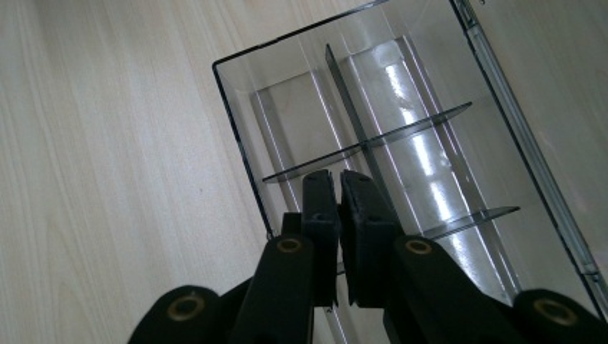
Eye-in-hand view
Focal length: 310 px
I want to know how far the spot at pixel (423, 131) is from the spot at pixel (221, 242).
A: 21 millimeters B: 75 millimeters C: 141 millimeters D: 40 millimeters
C
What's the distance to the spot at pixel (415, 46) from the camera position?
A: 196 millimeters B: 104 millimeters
A
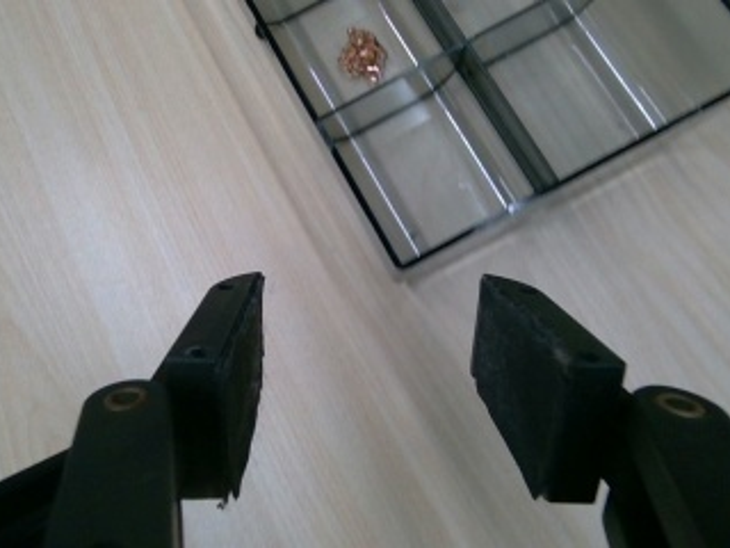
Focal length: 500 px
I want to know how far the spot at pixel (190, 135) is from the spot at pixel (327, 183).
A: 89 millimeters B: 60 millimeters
B
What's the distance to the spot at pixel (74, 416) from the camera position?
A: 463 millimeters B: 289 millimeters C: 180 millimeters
C
